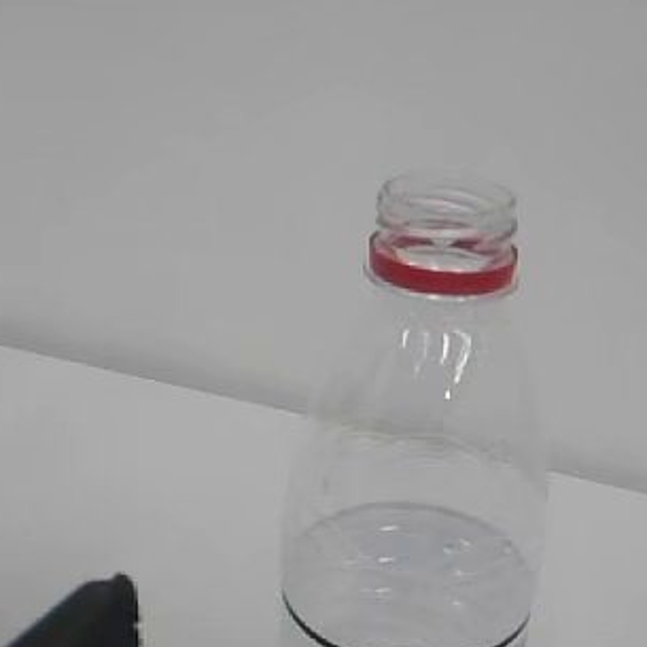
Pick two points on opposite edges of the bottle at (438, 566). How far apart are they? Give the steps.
True size ≈ 6.1 cm
Edge pixels: (280, 551), (537, 576)
Size in the image = sqrt((537 - 280)^2 + (576 - 551)^2) = 258 px
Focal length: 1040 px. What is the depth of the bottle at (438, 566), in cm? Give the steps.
Depth = focal length * true size / size in the image = 1040 * 6.1 / 258 = 24.6 cm
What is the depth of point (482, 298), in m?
0.210
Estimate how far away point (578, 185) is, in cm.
48.2
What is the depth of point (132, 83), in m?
0.522
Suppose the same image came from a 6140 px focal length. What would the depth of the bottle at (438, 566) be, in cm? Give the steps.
Depth = focal length * true size / size in the image = 6140 * 6.1 / 258 = 145.2 cm
